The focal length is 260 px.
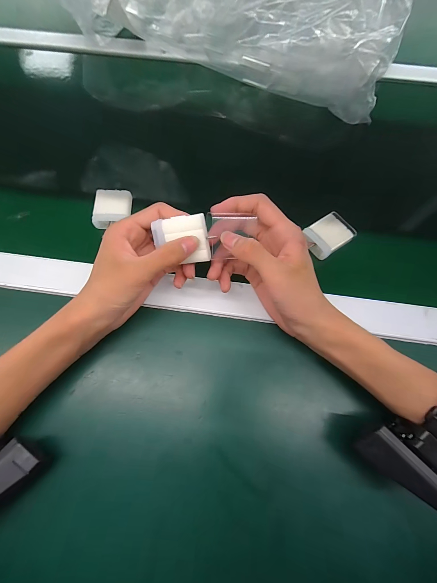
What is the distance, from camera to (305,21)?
1.176ft

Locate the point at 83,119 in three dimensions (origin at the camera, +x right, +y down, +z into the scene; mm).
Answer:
(-750, -959, 1460)

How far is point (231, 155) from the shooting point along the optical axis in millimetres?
703

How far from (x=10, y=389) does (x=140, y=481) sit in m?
0.136

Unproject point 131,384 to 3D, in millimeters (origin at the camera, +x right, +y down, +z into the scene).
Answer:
(-87, 93, 261)

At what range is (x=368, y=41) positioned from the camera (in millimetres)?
356

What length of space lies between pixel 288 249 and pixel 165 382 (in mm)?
174

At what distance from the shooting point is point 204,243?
232 mm

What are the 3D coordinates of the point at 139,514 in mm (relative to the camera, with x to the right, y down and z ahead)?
(-69, 193, 228)

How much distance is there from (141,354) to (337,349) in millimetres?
189

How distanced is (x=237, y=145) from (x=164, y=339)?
605 mm

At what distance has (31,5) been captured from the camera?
128.2 centimetres

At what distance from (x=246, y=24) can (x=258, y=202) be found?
331 millimetres

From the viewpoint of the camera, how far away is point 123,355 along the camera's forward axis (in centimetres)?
27.0

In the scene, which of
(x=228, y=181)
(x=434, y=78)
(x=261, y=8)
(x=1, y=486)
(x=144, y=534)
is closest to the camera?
(x=1, y=486)

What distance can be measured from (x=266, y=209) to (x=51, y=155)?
67.87 inches

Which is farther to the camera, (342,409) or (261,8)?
(261,8)

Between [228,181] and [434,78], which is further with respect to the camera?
[228,181]

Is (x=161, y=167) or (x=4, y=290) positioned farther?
(x=161, y=167)

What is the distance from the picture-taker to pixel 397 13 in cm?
41.1

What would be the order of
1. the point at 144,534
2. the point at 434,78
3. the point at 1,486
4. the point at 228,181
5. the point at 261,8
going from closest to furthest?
the point at 1,486, the point at 144,534, the point at 261,8, the point at 434,78, the point at 228,181

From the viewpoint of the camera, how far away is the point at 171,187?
0.774m

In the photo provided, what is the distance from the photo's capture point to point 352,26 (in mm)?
369
